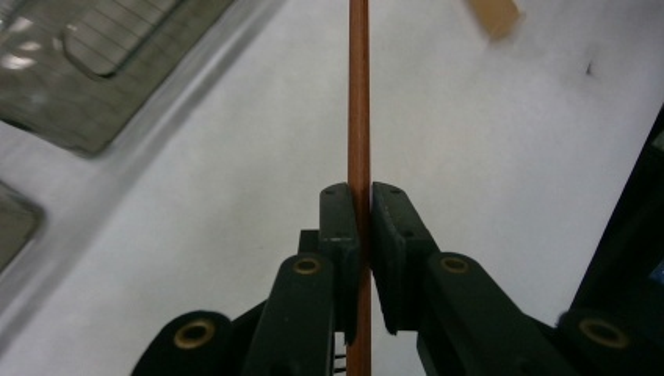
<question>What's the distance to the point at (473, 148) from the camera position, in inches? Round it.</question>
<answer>roughly 7 in</answer>
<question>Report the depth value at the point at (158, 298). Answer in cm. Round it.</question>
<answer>roughly 16 cm</answer>
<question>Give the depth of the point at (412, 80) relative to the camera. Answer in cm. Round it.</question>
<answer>roughly 19 cm</answer>
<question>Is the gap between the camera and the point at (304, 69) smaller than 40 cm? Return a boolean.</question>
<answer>true</answer>
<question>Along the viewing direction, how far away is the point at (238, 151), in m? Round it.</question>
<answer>roughly 0.18 m</answer>
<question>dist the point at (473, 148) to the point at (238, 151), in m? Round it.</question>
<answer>roughly 0.13 m</answer>
